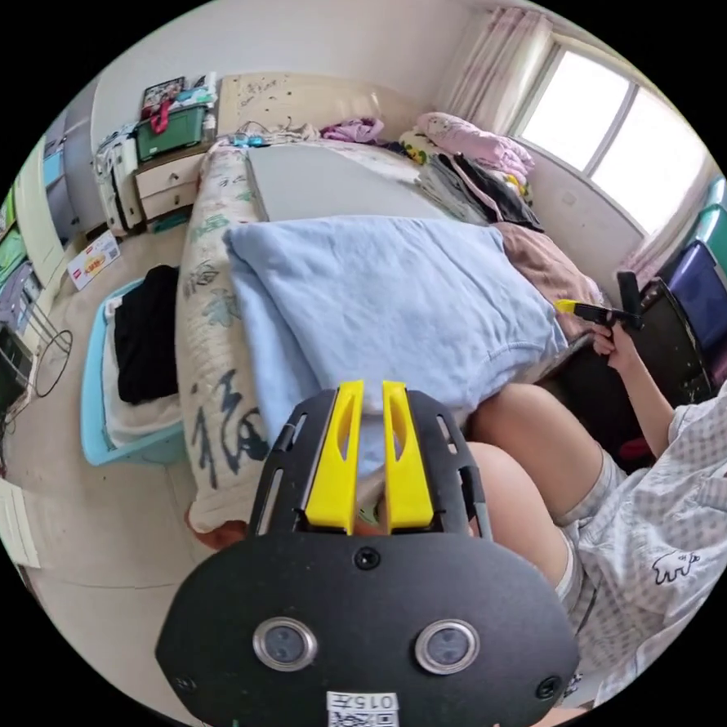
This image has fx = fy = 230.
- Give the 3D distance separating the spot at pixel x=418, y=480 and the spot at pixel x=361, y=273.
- about 28.3 cm
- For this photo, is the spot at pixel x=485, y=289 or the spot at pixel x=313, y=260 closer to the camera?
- the spot at pixel x=313, y=260
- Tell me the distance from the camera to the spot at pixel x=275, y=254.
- about 27.6 cm
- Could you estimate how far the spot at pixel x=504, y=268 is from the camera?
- about 43.3 cm
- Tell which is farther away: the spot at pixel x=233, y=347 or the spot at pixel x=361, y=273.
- the spot at pixel x=361, y=273
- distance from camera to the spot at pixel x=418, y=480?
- about 6.8 cm
